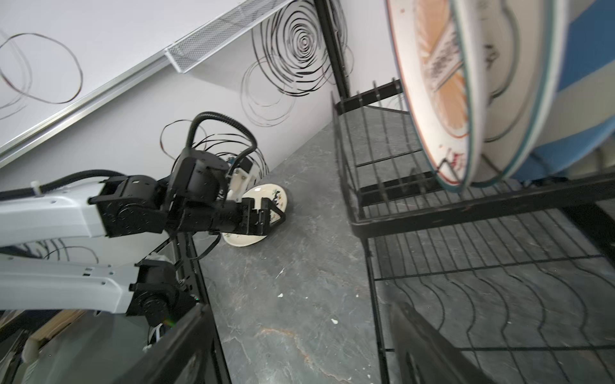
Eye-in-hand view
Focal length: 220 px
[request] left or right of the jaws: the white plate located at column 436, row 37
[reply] I'd say right.
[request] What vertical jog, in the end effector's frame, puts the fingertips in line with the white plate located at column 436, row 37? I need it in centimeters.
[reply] Target offset 11.4 centimeters up.
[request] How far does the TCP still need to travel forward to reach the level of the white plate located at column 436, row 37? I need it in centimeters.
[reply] Looks like 14.3 centimeters.
